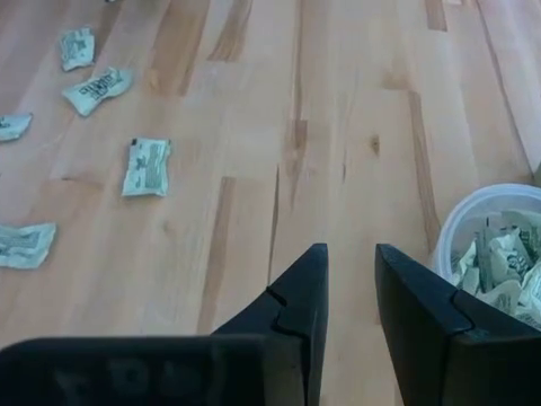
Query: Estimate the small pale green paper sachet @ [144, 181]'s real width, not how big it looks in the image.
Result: Approx. 0.029 meters
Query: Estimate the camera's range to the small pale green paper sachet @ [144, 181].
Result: Approx. 0.284 meters
